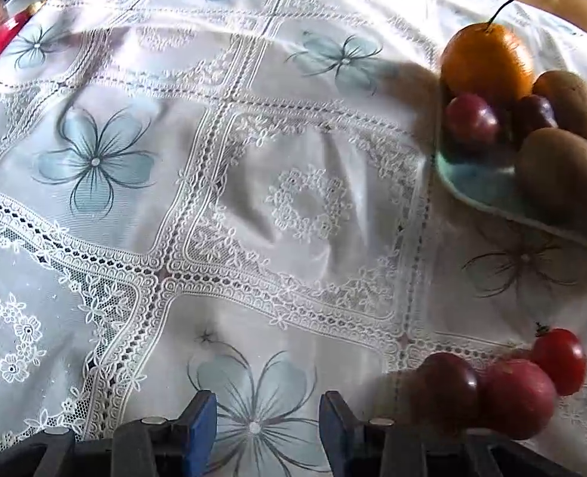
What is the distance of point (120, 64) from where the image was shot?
0.946 feet

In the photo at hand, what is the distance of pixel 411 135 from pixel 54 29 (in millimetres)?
321

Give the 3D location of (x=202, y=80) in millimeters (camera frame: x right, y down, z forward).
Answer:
(-60, -108, 286)

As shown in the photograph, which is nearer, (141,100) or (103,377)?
(103,377)

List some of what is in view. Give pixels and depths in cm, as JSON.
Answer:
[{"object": "redder plum", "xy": [515, 397], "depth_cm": 18.0}, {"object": "dark plum", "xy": [446, 391], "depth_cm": 18.9}]

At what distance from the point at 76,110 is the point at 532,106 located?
296 millimetres

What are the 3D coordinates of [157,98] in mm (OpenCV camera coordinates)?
(-89, -95, 277)

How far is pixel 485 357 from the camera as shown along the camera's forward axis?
0.707ft

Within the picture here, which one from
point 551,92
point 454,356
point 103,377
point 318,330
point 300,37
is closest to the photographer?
point 103,377

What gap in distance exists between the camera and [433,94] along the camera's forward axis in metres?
0.294

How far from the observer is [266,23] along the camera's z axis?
0.334 meters

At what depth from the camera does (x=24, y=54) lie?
310 millimetres

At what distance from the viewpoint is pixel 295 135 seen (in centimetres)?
26.4

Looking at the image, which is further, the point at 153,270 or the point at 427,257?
the point at 427,257

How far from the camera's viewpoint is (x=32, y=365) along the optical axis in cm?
17.5

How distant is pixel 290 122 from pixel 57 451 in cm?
23.0

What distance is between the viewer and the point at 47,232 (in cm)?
21.8

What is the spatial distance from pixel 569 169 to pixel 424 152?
9.0 cm
